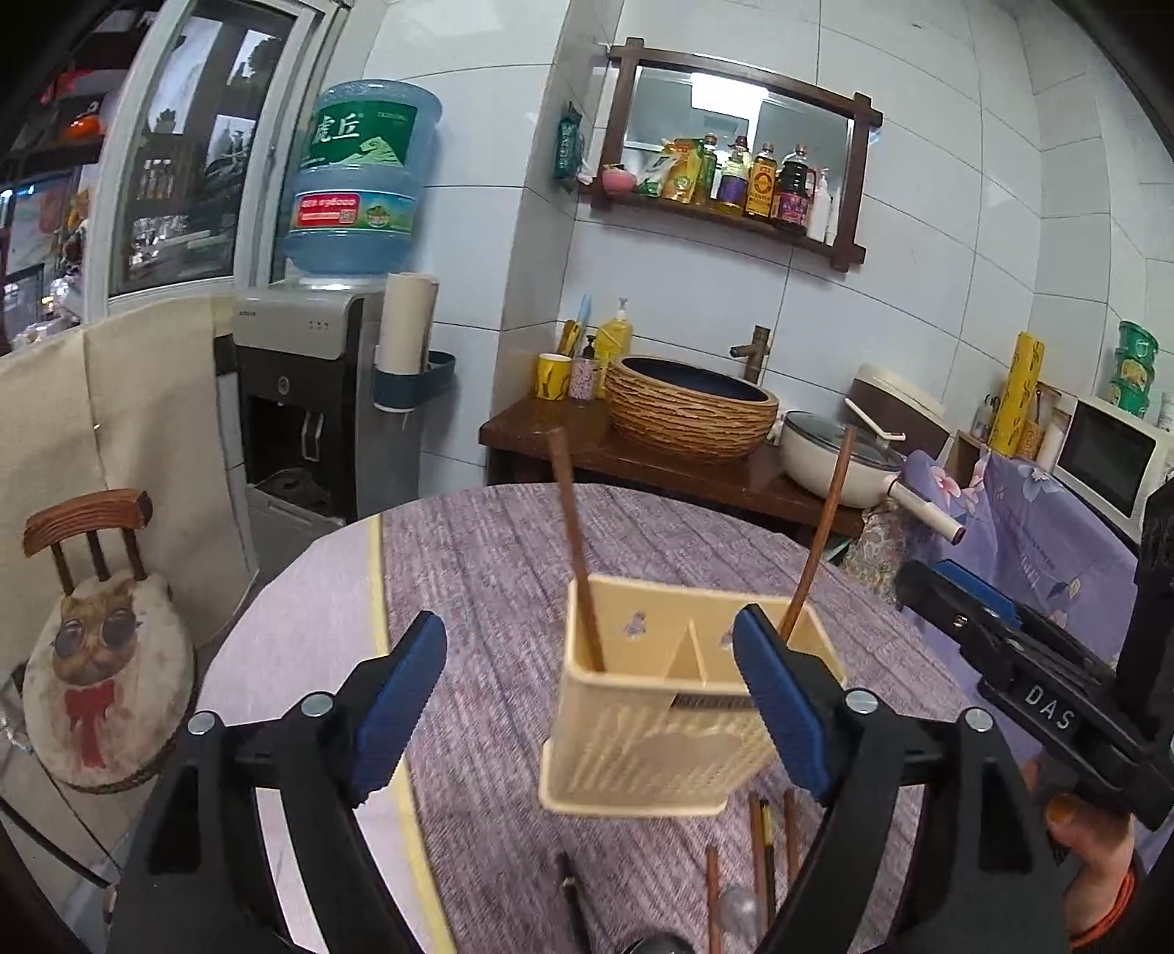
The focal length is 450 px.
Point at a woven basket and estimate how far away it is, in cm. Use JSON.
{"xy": [690, 422], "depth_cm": 80.3}
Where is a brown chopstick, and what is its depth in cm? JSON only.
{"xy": [585, 607], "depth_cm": 22.3}
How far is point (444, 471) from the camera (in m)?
0.98
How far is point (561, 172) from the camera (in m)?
0.77
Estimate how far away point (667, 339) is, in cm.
114.4
